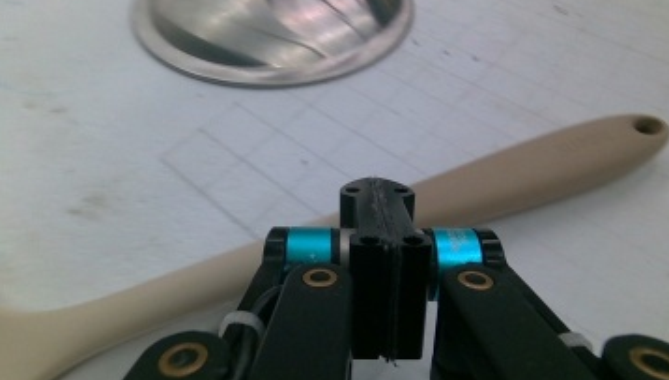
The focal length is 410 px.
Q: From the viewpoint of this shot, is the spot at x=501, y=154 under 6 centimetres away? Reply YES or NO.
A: NO
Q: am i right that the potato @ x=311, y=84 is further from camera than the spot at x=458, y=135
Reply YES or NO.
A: I can't spot any potato.
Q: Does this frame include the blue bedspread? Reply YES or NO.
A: NO
